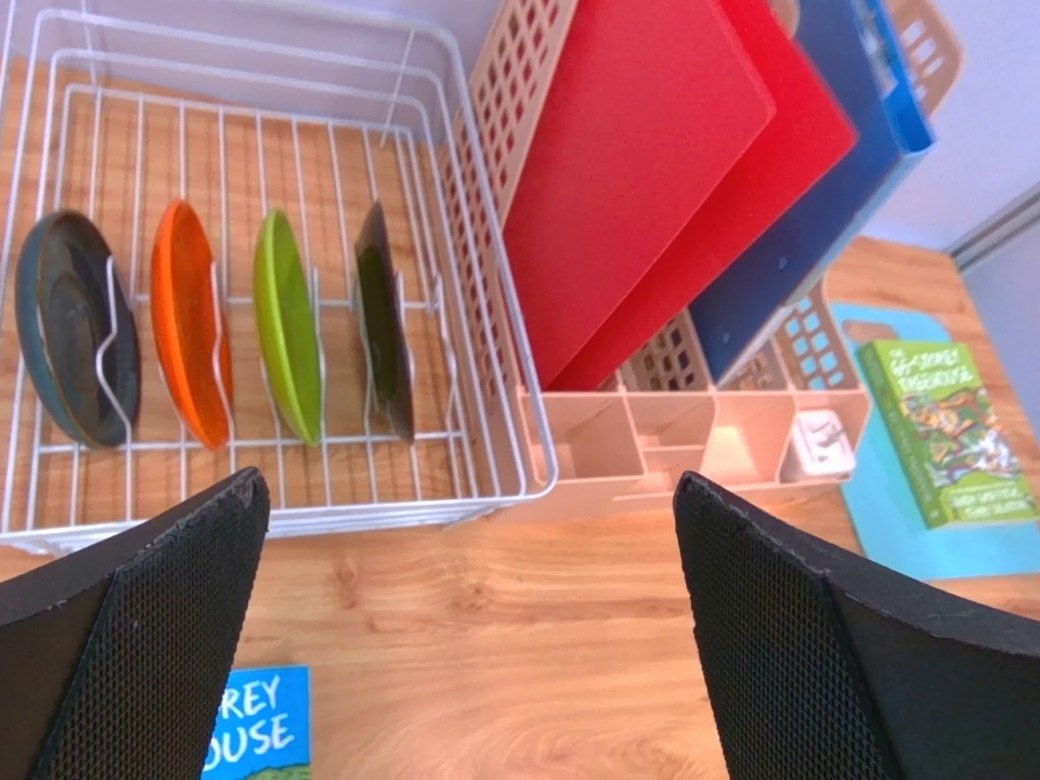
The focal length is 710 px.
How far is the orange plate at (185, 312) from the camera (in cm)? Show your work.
Actual size ≈ 13.4 cm
Opposite edges: (170, 205), (210, 447)
Size in pixels = √((210 - 170)² + (447 - 205)²) = 245 px
Distance from the camera = focal length × actual size / size in pixels = 710 × 13.4 / 245 = 38.8 cm
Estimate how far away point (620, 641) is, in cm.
50.6
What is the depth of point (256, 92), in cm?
60.5
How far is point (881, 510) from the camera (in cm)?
64.9
